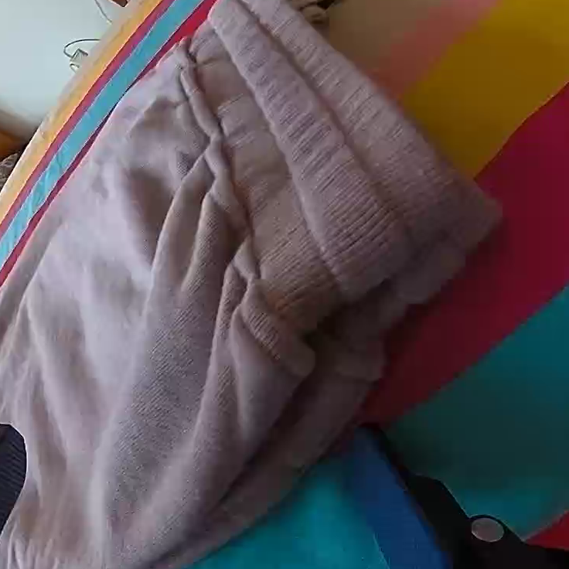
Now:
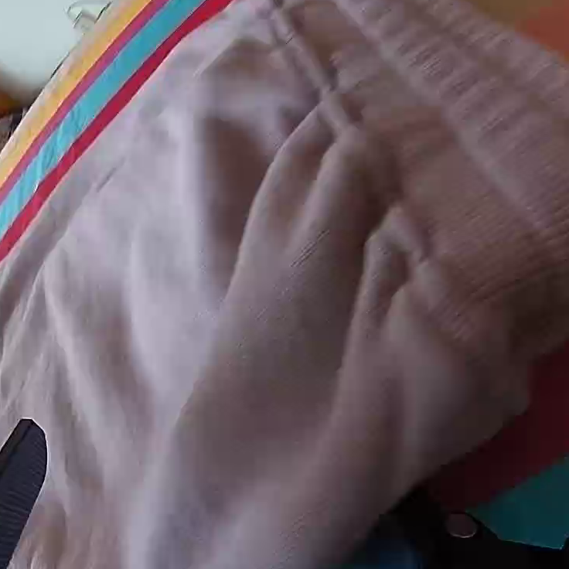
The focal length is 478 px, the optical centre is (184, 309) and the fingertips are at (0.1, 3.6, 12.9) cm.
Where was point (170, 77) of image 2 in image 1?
[118, 127]
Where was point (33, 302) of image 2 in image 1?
[19, 323]
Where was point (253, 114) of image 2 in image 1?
[161, 162]
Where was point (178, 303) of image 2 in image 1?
[115, 317]
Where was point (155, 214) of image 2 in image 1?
[99, 245]
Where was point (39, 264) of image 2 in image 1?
[23, 291]
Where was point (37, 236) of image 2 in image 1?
[23, 267]
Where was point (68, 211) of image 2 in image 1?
[44, 245]
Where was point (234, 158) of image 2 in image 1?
[148, 199]
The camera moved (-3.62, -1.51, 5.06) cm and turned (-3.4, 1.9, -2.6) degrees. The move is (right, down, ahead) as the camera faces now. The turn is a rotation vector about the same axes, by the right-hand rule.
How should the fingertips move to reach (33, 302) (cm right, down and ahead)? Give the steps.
In image 1: (19, 323)
Lens distortion: too large to triangulate
Estimated depth: about 24.4 cm
Right of the camera: about -8.0 cm
Down from the camera: about -0.4 cm
From the fingertips = (right, down, depth) - fingertips = (-8.0, -0.4, 24.4) - (0.1, 3.6, 12.9) = (-8.1, -4.0, 11.5) cm
Would the fingertips close on that exact spot? no
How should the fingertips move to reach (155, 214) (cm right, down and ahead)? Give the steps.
In image 1: (99, 245)
Lens distortion: small
Without the rotation = (99, 245) rotated by (3.4, -1.9, 2.6) degrees = (85, 211)
Parallax in x = 85 - 155 = -70 px
Pixels from centre = 85 - 184 = -99 px
Depth = (focal length * move right - pixels from centre * move ahead) / parallax = (478 * (-3.62) - (-99) * 5.06) / (-70) = (-1730.36 - (-500.94)) / (-70) = -1229.42 / (-70) = 17.6 cm
Right of the camera = (x - centre x) * depth / focal length = (155 - 184) * 17.6 / 478 = -1.1 cm
Down from the camera = (y - centre y) * depth / focal length = (214 - 309) * 17.6 / 478 = -3.5 cm
From the fingertips = (right, down, depth) - fingertips = (-1.1, -3.5, 17.6) - (0.1, 3.6, 12.9) = (-1.2, -7.1, 4.7) cm
Would the fingertips close on that exact spot? no
